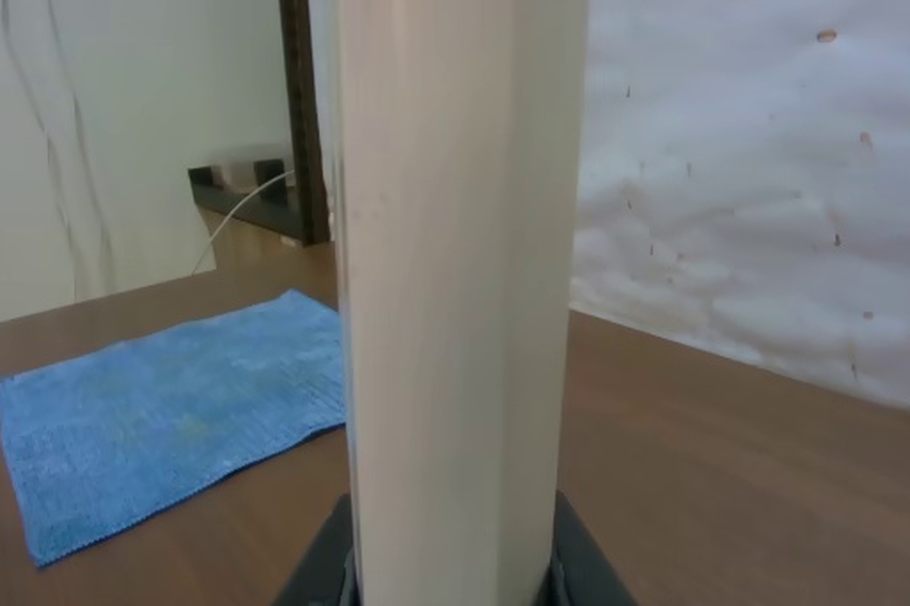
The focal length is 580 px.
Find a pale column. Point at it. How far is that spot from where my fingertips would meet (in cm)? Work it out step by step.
Where the fingertips would meet: at (449, 502), depth ~ 9.9 cm
Pale column: at (460, 68), depth ~ 5.4 cm
Ahead = object depth - fingertip depth = 5.4 - 9.9 = -4.5 cm
Right of the fingertips ~ 0.1 cm
Down from the fingertips ~ -5.4 cm
Straight-line distance = sqrt(ahead**2 + right**2 + down**2) = sqrt((-4.5)**2 + 0.1**2 + (-5.4)**2) = 7.0 cm
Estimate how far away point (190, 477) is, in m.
0.381
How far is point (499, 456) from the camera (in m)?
0.065
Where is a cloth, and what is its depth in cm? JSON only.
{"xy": [133, 422], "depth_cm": 45.2}
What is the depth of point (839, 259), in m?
0.410
